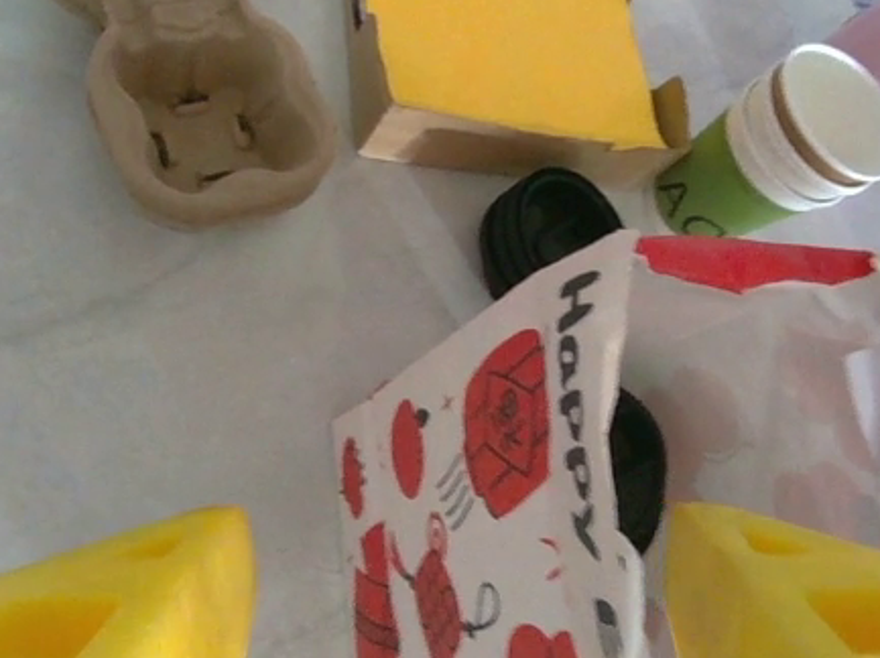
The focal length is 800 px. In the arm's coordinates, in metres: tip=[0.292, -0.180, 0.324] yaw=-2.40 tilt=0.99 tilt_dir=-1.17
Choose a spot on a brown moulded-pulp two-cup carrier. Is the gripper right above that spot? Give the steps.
Brown moulded-pulp two-cup carrier: pixel (169, 21)
Spot straight below the gripper: (134, 614)
Gap right in the image ≈ -0.032 m (measured in the arm's xy plane; from this camera angle, the point appears right of the landing spot)
Gap up in the image ≈ 0.255 m
Image right, in the arm's axes = (cos(yaw), sin(yaw)) = (cos(-2.40), sin(-2.40)) = (-0.737, -0.675)
Image up, in the arm's axes = (-sin(yaw), cos(yaw)) = (0.675, -0.737)
Move = gap right × image right + gap up × image up = -0.032 × (-0.737, -0.675) + 0.255 × (0.675, -0.737) = (0.196, -0.166) m
New position = tip + move = (0.292, -0.180) + (0.196, -0.166) = (0.488, -0.346) m
Distance to move = √(0.196² + (-0.166)²) = 0.257 m
Lined up (within 0.02 m)? 0.257 ≥ 0.02, so no
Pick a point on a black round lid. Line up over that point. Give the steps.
Black round lid: pixel (549, 228)
Spot straight below the gripper: (134, 614)
Gap right in the image ≈ 0.195 m
Gap up in the image ≈ 0.208 m
Image right, in the arm's axes = (cos(yaw), sin(yaw)) = (cos(-2.40), sin(-2.40)) = (-0.737, -0.675)
Image up, in the arm's axes = (-sin(yaw), cos(yaw)) = (0.675, -0.737)
Move = gap right × image right + gap up × image up = 0.195 × (-0.737, -0.675) + 0.208 × (0.675, -0.737) = (-0.003, -0.285) m
New position = tip + move = (0.292, -0.180) + (-0.003, -0.285) = (0.289, -0.465) m
Distance to move = √((-0.003)² + (-0.285)²) = 0.285 m
Lined up before moving (within 0.02 m)? 0.285 ≥ 0.02, so no
